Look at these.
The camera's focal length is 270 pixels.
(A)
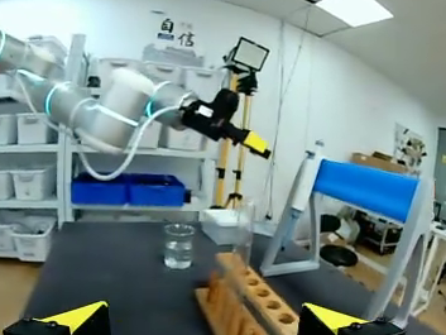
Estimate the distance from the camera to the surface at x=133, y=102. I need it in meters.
0.484
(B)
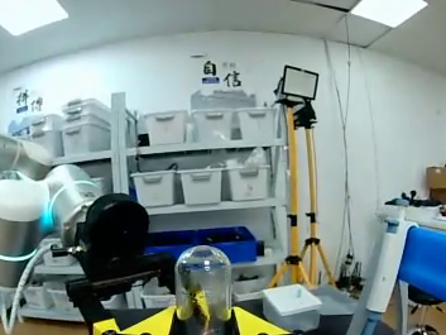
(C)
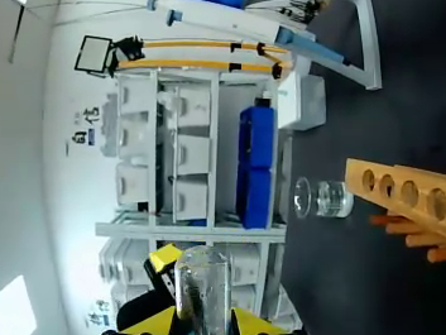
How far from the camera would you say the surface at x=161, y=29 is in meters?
2.238
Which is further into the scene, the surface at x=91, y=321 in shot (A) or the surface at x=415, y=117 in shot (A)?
surface at x=415, y=117 in shot (A)
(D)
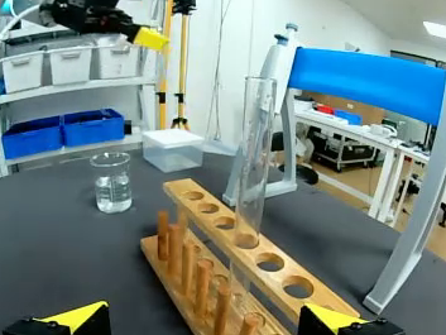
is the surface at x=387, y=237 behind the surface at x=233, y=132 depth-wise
no
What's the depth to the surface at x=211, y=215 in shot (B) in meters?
2.322
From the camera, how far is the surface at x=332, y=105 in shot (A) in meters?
3.189
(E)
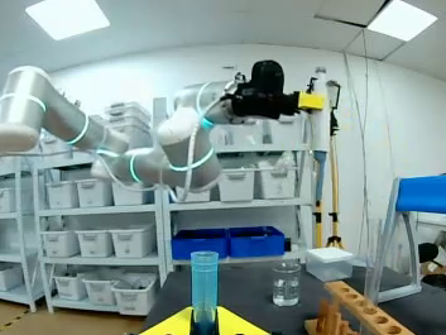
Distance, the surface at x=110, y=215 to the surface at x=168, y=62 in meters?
1.691
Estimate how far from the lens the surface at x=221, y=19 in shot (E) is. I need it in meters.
2.286
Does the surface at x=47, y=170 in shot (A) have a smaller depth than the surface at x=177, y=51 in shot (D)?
yes
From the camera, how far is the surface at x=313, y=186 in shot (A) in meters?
0.512
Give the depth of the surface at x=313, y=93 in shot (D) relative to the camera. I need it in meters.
3.266
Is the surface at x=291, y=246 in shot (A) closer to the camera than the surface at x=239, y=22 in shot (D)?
yes
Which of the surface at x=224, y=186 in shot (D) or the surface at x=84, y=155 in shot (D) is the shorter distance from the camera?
surface at x=224, y=186 in shot (D)
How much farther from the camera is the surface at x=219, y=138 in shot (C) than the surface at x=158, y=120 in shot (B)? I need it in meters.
0.548
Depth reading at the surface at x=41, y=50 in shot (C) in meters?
2.030
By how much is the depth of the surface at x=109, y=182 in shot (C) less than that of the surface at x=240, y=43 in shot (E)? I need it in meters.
0.407
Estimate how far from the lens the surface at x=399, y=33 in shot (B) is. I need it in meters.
2.190
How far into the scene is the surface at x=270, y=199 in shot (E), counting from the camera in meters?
1.959
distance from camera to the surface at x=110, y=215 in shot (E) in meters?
2.407
